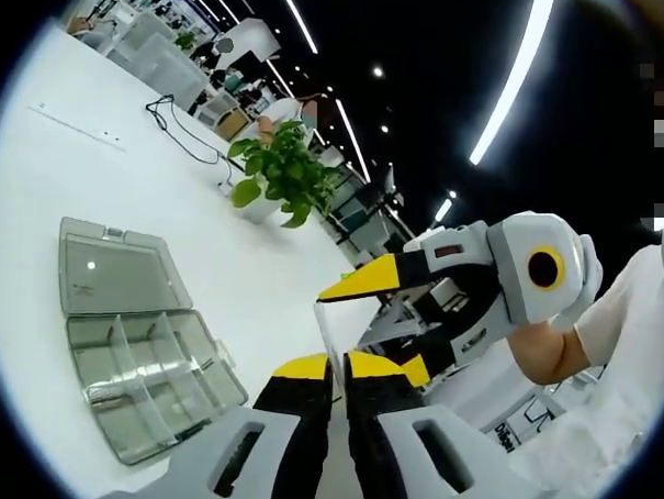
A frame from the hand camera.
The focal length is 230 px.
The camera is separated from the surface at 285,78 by 4647 millimeters.
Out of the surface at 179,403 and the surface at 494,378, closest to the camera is the surface at 179,403.
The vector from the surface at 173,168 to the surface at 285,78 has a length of 5970 millimeters.
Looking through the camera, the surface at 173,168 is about 442 millimeters away.
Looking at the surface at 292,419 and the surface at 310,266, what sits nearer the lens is the surface at 292,419.
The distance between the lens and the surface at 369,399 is 65 millimeters.
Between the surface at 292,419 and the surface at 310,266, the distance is 830 millimeters.
